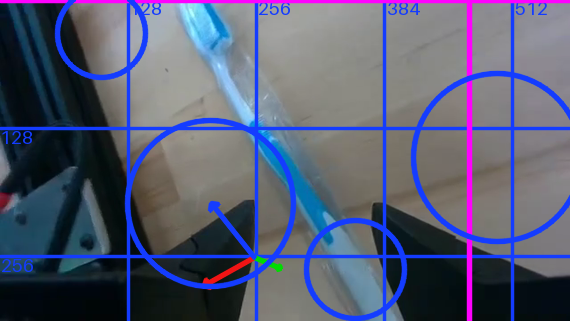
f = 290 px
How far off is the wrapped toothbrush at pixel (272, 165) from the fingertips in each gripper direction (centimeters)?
1.7 centimeters to the left, then 1.0 centimeters up, then 2.5 centimeters forward
